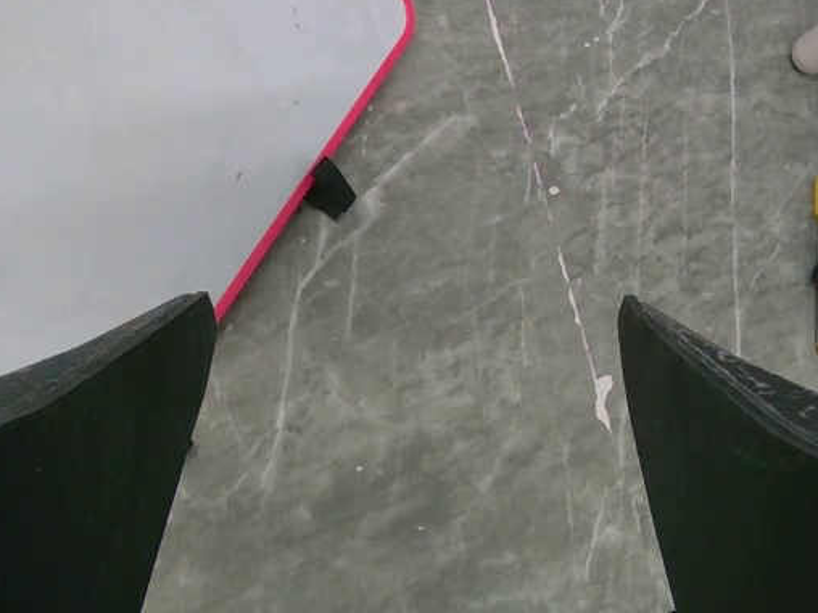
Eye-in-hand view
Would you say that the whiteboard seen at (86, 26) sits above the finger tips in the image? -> yes
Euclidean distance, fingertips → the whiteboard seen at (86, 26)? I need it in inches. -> approx 9.0 in
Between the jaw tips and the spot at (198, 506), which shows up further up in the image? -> the jaw tips
